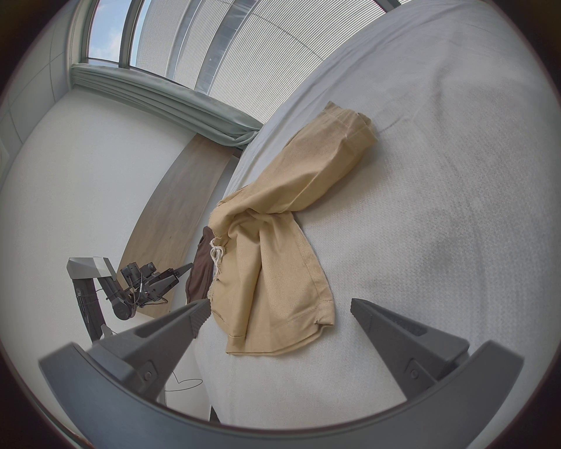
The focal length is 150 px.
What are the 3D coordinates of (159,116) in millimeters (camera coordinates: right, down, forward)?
(-1114, -998, 965)

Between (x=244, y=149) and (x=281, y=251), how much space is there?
4.317ft

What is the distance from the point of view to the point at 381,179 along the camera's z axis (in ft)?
0.36

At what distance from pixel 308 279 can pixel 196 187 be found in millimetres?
1158

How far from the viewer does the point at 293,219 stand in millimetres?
191

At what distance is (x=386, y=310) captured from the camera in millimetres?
61

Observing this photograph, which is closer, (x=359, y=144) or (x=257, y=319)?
(x=359, y=144)

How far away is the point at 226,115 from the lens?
39.75 inches

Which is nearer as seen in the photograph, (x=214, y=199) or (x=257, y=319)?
(x=257, y=319)

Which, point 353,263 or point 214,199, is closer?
point 353,263

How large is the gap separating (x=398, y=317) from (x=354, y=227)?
8.0 centimetres

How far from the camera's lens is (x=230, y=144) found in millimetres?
1177

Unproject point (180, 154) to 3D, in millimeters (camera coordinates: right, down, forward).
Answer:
(-807, -566, 1012)

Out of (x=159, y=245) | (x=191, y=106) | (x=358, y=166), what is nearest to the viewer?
(x=358, y=166)

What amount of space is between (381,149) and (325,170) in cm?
6.0

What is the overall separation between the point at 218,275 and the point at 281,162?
30.3cm

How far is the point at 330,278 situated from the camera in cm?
12.3

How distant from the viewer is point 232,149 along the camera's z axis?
4.145 ft

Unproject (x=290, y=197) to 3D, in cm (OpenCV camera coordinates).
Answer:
(1.2, -3.2, 17.8)

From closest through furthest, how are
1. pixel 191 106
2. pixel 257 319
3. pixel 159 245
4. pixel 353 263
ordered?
pixel 353 263
pixel 257 319
pixel 159 245
pixel 191 106

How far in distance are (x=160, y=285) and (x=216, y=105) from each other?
1.30 metres

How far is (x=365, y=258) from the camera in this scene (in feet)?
0.33

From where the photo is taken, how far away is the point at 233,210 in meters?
0.25
